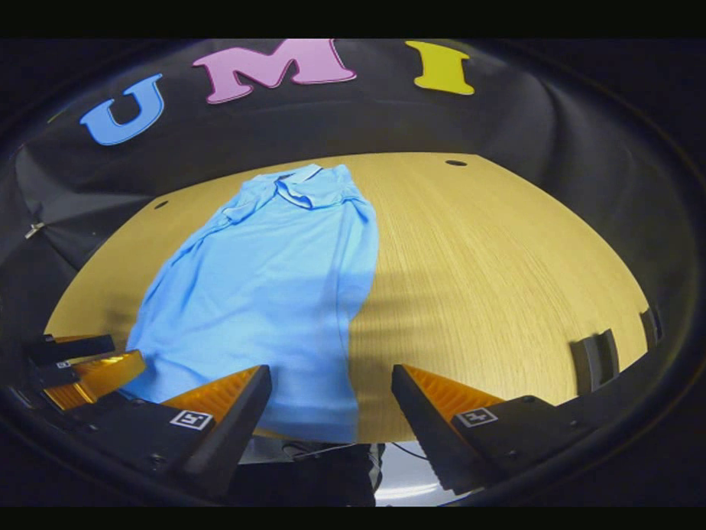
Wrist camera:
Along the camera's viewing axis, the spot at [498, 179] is 46.6 cm out.
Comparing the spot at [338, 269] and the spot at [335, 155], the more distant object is the spot at [335, 155].
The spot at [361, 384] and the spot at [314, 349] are 5.5 cm apart.
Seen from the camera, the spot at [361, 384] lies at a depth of 16.3 cm.
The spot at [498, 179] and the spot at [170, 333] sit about 75.4 cm from each other.
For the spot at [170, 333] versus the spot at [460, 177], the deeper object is the spot at [460, 177].
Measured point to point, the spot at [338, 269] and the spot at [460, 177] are 41.7 cm apart.
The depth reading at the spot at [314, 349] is 18.8 cm.
